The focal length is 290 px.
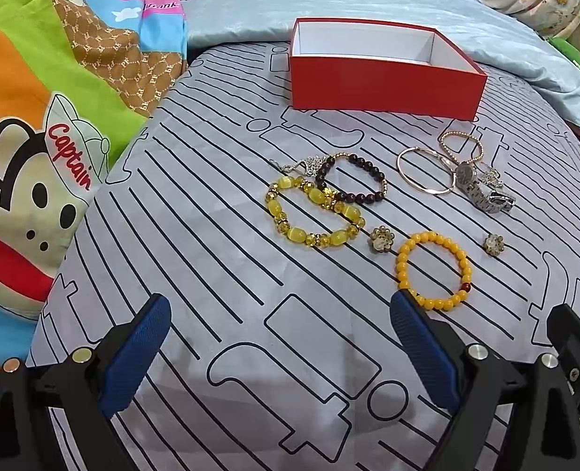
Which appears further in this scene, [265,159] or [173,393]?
[265,159]

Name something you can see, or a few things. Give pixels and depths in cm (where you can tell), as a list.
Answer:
- thin gold hoop [401, 169]
- open red box [386, 82]: 26.2 cm
- chunky yellow bracelet [278, 209]
- dark bead bracelet [365, 167]
- silver watch [482, 190]: 21.4 cm
- yellow bead bracelet [401, 268]

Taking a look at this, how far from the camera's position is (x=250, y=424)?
143 mm

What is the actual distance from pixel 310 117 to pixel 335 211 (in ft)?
0.42

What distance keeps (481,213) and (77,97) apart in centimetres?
43.4

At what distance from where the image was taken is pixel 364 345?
6.60 inches

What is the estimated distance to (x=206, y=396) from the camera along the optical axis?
15.2 cm

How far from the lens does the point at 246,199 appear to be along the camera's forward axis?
9.32 inches

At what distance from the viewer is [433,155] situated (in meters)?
0.26

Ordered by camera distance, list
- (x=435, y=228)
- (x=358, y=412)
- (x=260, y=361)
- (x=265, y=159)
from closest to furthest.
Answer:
(x=358, y=412) < (x=260, y=361) < (x=435, y=228) < (x=265, y=159)

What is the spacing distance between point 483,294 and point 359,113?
225 millimetres

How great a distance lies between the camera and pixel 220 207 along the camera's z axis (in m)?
0.23

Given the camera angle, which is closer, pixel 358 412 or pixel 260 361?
pixel 358 412

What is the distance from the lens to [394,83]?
26.3cm

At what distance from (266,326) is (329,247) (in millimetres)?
72

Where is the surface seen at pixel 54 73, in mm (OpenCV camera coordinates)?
(-258, -171, 199)

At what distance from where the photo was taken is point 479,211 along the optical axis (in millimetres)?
219

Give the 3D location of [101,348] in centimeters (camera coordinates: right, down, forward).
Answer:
(-5.7, 3.6, 7.0)
